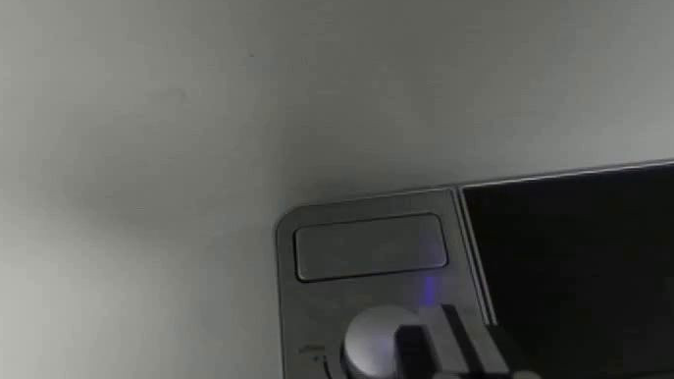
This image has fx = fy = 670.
The actual distance between the wide rectangular button near <370, 247> and the round knob near <372, 343> is close to five centimetres.
The object referred to as the wide rectangular button near <370, 247> is roughly six centimetres long.
